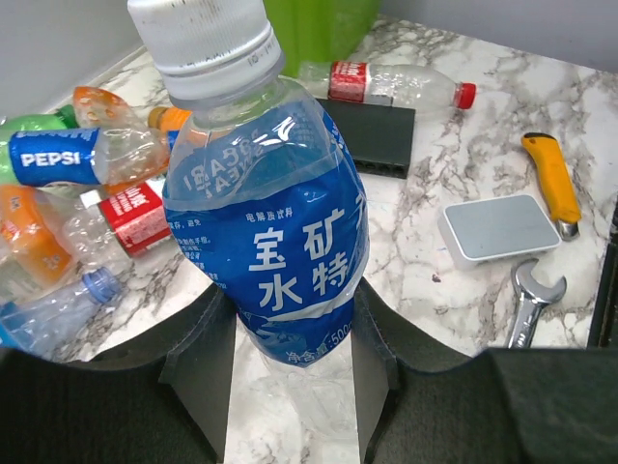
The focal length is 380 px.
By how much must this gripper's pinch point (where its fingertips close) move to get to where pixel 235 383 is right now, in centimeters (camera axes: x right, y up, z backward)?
(-6.0, -10.7, -17.5)

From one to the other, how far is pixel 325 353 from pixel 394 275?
259 millimetres

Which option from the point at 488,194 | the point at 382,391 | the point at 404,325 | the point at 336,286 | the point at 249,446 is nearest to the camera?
the point at 382,391

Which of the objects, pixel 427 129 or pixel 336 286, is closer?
pixel 336 286

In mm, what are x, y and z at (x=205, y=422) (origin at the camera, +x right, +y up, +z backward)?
(-27, -47, -94)

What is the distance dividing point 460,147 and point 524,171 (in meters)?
0.081

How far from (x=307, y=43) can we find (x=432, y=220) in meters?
0.297

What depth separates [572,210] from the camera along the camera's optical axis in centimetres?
39.8

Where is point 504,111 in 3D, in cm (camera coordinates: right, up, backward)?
(26.2, 17.0, -51.2)

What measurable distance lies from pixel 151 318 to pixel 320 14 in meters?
0.411

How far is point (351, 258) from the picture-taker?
11.5 cm

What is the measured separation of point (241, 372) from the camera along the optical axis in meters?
0.329

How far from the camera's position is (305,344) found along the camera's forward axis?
124 millimetres

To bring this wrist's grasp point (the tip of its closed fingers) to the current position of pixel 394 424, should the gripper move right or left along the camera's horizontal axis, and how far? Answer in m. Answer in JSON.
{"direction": "right", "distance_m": 0.021}

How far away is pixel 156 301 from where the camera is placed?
0.369m

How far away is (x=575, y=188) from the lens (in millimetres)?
433

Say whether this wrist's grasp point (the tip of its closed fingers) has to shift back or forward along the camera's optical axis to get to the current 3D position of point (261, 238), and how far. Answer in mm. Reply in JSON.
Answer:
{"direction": "back", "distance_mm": 48}

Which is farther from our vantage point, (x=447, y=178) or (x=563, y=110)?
(x=563, y=110)

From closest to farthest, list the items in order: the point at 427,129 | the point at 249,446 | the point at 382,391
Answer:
the point at 382,391
the point at 249,446
the point at 427,129

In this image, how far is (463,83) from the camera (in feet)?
1.572

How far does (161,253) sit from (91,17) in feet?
1.348

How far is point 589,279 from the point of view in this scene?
36.9 cm

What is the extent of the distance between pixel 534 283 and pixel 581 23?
18.05 inches

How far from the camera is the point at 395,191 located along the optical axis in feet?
1.437

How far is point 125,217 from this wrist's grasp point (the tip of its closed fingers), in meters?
0.264

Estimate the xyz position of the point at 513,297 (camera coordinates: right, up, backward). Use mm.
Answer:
(194, -58, -362)

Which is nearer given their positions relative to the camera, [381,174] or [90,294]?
[90,294]
